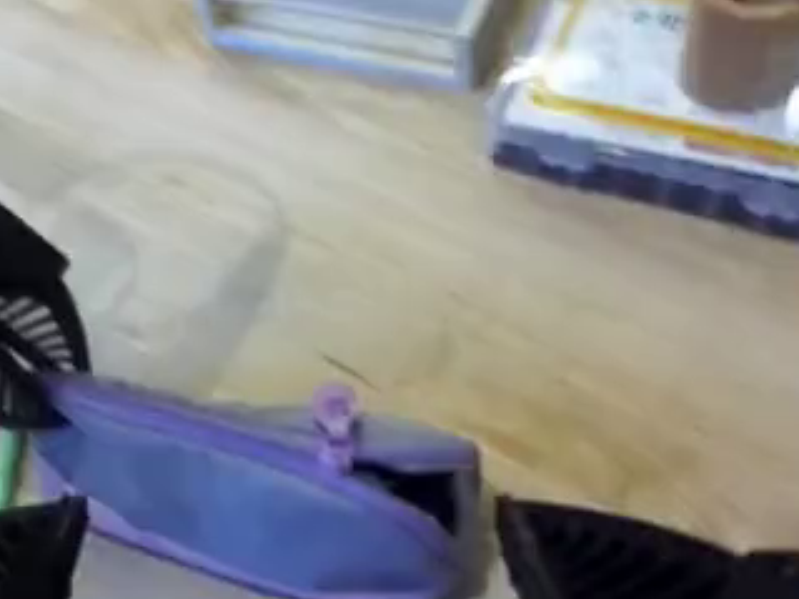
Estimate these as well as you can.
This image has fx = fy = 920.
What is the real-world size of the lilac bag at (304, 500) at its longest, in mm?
213 mm
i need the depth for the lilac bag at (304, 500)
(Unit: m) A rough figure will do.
0.36 m
